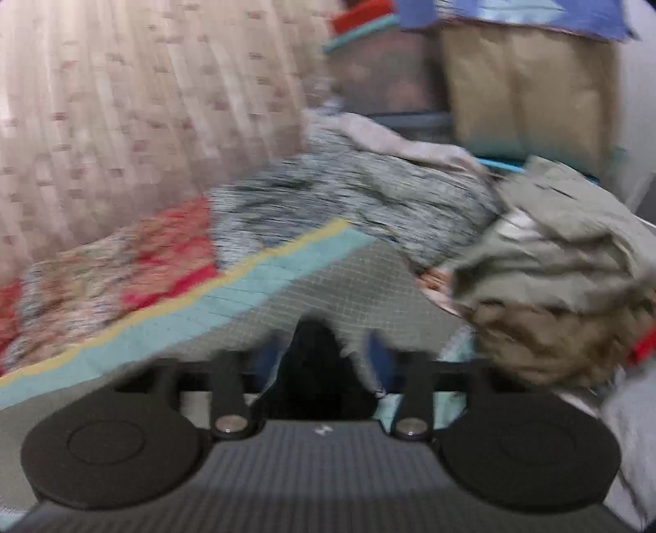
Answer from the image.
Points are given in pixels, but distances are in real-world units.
Input: Please give distance of the spot at pixel <301, 242> from the spot at pixel <203, 354>.
Output: 10.8 inches or so.
Input: quick check: the spot at pixel <487, 280> or the spot at pixel <113, 196> closer to cam?
Output: The spot at pixel <487, 280> is nearer the lens.
Input: How do the spot at pixel <266, 155> and the spot at pixel <203, 354> compare, which is closer to the camera?
Output: The spot at pixel <203, 354>.
